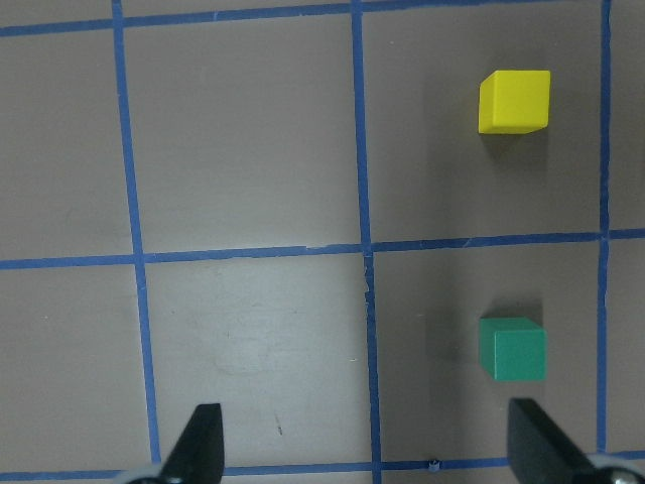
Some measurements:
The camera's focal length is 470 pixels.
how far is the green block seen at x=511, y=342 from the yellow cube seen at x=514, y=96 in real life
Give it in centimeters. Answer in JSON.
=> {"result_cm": 22.5}
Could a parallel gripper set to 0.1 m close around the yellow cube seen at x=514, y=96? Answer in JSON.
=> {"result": true}
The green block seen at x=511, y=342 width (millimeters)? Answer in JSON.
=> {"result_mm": 61}
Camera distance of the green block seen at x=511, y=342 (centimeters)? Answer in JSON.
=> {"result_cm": 43.8}
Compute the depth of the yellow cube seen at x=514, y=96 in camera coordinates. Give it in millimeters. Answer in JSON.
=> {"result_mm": 419}
